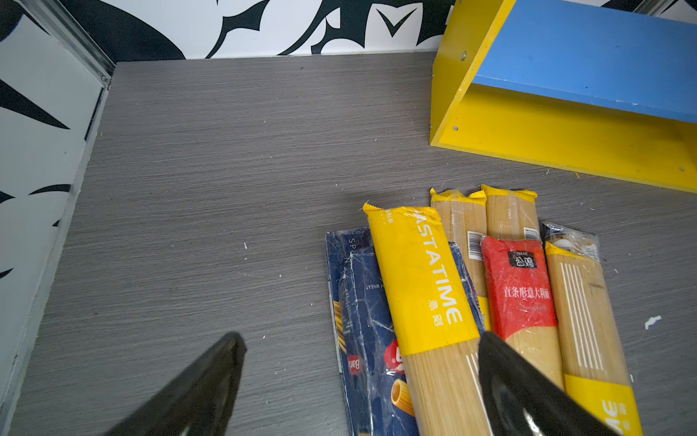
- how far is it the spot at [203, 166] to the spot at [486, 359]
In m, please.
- Straight line: 0.448 m.
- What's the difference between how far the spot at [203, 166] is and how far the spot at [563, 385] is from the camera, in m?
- Around 0.121 m, I think.
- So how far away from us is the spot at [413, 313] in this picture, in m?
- Roughly 0.232 m from the viewpoint.
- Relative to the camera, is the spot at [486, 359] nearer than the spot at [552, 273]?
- yes
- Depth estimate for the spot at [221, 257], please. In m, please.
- Roughly 0.347 m.
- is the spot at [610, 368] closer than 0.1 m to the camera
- no
